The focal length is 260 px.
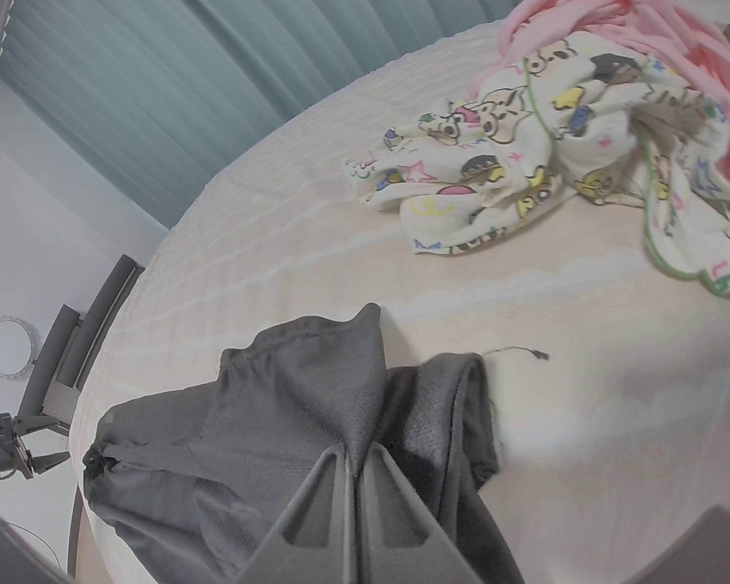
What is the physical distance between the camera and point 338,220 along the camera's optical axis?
0.841 ft

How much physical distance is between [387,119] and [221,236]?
0.36 metres

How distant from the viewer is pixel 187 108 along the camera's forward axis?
119.6cm

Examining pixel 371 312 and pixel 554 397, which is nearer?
pixel 554 397

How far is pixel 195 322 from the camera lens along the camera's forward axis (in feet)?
1.03

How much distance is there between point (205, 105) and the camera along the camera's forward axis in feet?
3.91

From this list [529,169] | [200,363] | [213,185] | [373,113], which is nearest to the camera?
[529,169]

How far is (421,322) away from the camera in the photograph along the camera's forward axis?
15.0cm

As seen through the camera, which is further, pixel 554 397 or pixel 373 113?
pixel 373 113

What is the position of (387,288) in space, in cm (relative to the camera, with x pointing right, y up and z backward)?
(1.5, 0.3, -17.7)

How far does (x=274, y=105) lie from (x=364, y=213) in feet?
4.71

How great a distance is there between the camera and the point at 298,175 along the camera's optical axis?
0.41m

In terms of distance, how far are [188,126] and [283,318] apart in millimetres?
1855

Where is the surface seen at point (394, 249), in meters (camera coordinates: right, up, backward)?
(0.022, 0.032, -0.194)

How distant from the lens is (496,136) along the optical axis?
0.474 ft

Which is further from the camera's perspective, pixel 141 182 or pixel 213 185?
pixel 141 182

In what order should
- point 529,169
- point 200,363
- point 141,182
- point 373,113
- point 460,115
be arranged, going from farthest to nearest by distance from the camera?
point 141,182 > point 373,113 > point 200,363 > point 460,115 > point 529,169

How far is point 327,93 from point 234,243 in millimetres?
1195

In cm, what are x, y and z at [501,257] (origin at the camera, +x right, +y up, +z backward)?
(8.2, 2.1, -14.7)

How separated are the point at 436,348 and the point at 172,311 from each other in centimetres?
46.1

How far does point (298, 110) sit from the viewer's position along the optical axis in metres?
1.23

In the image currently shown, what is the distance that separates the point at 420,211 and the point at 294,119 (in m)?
1.02

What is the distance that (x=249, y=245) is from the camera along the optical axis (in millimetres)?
348
